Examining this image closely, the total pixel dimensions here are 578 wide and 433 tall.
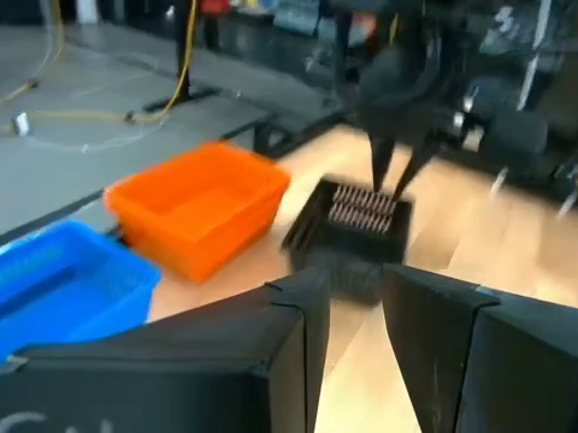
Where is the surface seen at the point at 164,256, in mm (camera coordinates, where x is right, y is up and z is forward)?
(-116, -38, 374)

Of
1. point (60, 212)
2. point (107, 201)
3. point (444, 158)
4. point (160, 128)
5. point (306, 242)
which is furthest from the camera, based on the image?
point (160, 128)

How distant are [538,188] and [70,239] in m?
0.634

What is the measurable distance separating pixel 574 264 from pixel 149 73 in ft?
10.683

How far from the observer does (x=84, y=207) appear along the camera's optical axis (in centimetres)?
171.0

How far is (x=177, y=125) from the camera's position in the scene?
2430 millimetres

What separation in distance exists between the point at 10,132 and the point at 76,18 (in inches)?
84.79

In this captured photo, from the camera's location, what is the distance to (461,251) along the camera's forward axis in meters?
0.451

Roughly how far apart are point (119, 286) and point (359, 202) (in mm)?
270

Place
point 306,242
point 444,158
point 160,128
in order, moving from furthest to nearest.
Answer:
point 160,128
point 444,158
point 306,242

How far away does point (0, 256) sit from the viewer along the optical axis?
0.997 feet

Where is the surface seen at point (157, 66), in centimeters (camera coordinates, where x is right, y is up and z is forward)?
(-105.8, 121.1, 324.5)

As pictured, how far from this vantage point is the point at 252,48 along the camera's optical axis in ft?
9.778

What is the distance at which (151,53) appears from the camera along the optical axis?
3.446 metres

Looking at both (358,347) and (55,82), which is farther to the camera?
(55,82)

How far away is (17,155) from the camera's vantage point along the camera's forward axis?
6.461ft

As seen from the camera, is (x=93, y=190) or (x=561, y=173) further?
(x=93, y=190)

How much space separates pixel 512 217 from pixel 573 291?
0.146 m

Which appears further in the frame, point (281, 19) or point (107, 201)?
point (281, 19)

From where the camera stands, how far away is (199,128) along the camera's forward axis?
8.029 feet

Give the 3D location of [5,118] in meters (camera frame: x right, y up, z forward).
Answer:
(-1.576, 0.547, 2.291)

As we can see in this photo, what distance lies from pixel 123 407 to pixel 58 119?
270.9 cm

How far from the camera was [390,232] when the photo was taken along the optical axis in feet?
1.494
